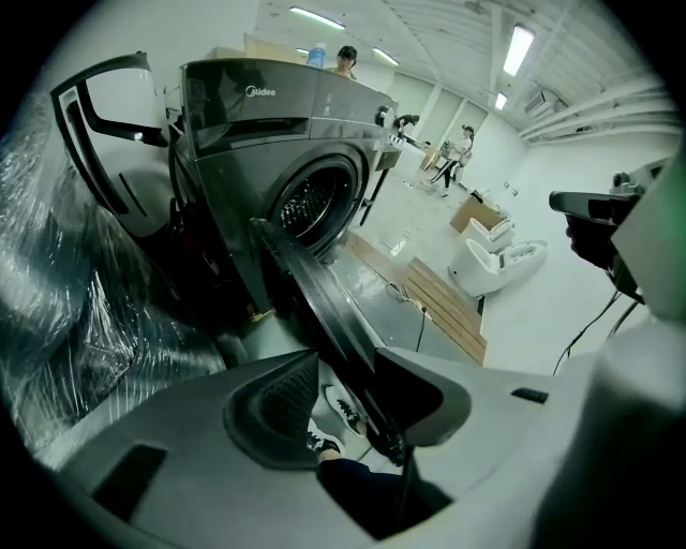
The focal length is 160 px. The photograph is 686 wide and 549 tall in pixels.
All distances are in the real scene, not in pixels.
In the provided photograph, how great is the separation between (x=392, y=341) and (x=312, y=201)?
814 millimetres

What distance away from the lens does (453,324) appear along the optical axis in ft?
3.727

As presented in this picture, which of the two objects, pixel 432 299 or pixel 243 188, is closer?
pixel 243 188

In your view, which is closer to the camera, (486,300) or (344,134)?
(344,134)

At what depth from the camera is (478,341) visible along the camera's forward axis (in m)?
1.109

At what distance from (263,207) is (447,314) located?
1.427 metres

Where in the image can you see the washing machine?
(241, 133)

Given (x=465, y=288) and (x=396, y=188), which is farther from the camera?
(x=396, y=188)

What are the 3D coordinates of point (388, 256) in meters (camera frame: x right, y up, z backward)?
(0.448, 0.154, -1.580)

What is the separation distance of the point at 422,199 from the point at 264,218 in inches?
120.45

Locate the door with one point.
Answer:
[304, 282]

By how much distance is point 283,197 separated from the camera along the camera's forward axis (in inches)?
13.29

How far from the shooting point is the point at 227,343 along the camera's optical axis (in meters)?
0.500

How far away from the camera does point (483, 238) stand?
1.836 m

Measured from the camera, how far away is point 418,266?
1.490 metres

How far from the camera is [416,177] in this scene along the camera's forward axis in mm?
3231

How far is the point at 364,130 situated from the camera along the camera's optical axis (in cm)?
34.6

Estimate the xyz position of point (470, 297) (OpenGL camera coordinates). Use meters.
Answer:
(1.505, -0.305, -1.631)

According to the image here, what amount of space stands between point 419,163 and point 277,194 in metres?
3.615
